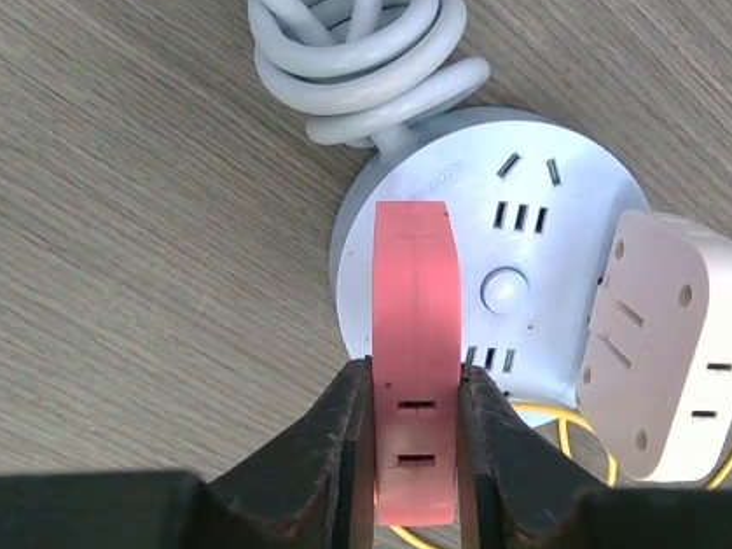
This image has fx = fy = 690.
Input: Distance of the pink power strip from the lens? Measure in cm. Digits only.
Output: 12.8
Input: What's the real length of the pink power strip, longest dimension? Measure in cm. Digits only.
Output: 6.7
Input: How much jaw opening does the pink power strip require? Measure in cm. Digits only.
Output: 1.6
Input: Let me know the depth of the white cube plug adapter at 680,308. Measure in cm. Digits only.
Output: 16.8
